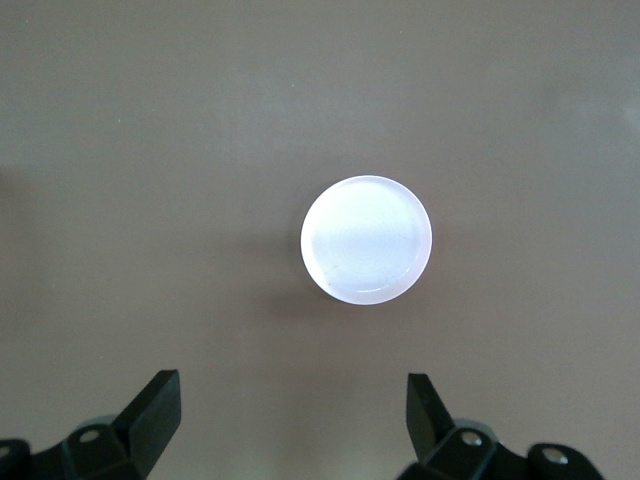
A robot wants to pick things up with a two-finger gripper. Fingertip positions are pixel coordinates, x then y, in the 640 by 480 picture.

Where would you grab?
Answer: [[401, 218], [427, 197]]

